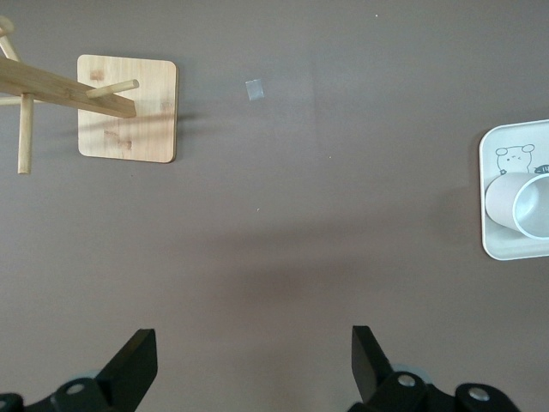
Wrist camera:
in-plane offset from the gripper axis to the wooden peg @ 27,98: 23.6 cm left; 15.8 cm up.
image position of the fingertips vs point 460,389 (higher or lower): Higher.
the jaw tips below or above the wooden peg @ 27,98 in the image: Below.
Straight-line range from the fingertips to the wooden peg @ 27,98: 33.4 cm.
